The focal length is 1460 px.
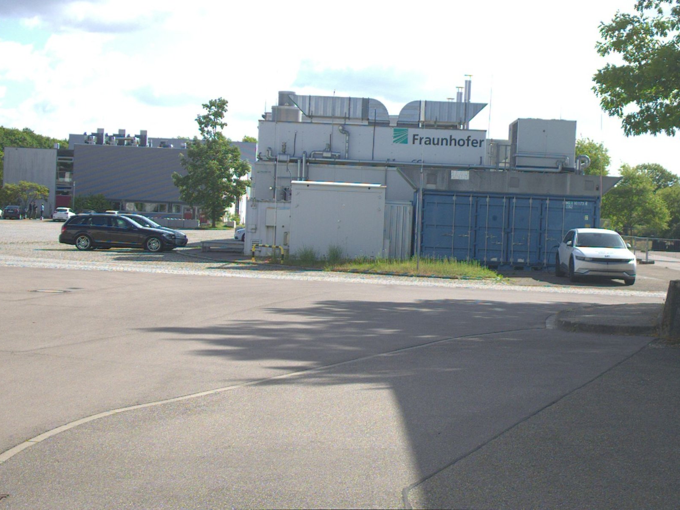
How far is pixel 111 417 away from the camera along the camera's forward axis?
1136cm

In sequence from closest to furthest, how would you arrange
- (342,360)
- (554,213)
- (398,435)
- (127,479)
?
(127,479) < (398,435) < (342,360) < (554,213)

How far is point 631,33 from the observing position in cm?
3015

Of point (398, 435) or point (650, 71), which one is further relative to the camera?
point (650, 71)

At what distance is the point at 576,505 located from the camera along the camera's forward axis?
315 inches

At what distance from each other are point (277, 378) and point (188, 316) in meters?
6.40

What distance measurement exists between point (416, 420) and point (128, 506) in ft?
11.8

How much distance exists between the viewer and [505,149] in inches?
2298

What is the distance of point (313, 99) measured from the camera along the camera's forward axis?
5491cm

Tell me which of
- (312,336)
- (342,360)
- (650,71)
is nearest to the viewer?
(342,360)

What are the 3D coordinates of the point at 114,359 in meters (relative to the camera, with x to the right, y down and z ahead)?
(-2.37, 1.09, 15.34)

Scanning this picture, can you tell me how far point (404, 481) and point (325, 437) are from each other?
1.74m

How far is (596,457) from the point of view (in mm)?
9576

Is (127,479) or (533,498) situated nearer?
(533,498)

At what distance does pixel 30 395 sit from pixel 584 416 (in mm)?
4577

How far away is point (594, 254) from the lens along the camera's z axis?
1690 inches

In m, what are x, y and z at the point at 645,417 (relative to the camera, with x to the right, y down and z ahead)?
(2.44, 1.29, 11.64)

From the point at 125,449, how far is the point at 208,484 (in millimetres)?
1350

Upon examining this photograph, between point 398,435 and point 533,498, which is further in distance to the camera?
point 398,435

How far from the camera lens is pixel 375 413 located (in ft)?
38.1

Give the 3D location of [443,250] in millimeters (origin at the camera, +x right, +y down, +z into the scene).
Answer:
(3431, -140, 48446)

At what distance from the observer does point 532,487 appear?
8415mm

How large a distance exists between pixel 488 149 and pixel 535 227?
700 centimetres
